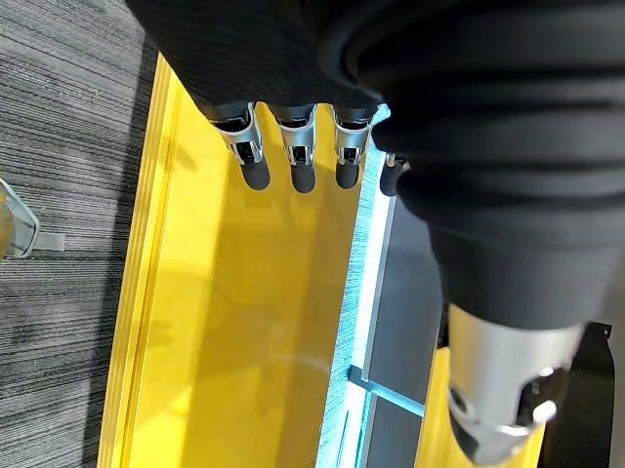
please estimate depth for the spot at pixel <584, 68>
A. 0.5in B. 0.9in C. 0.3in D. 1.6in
D
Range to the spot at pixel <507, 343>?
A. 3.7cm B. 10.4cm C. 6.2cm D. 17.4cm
C
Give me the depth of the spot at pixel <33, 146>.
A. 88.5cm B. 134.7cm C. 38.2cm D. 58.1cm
C
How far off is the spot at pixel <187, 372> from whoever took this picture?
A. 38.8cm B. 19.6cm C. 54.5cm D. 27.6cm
A
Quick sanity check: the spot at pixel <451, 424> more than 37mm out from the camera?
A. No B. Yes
B
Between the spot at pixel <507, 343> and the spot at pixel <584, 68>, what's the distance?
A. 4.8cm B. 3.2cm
A
